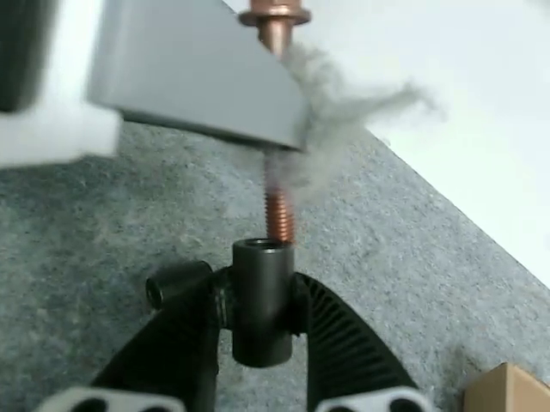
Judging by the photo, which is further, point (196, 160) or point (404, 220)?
point (404, 220)

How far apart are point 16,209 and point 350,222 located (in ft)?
0.764

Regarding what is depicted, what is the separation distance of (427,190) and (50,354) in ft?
1.264

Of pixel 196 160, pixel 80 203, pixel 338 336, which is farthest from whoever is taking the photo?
pixel 196 160

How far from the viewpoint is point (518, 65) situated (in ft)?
1.201

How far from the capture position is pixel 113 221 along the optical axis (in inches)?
8.88

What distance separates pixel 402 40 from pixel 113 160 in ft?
1.083

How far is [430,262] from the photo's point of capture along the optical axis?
34.4cm

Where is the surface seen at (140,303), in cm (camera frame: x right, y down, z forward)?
(-7.4, 5.0, 20.1)

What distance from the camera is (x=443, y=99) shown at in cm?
41.6

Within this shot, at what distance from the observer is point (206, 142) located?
1.027 feet

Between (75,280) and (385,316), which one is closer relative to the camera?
(75,280)

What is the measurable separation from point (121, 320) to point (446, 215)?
0.343m

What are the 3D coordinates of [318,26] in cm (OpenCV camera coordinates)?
(4.2, -22.2, 47.8)

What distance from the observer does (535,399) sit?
239 mm

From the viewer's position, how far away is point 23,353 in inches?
6.43

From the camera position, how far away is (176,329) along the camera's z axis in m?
0.094
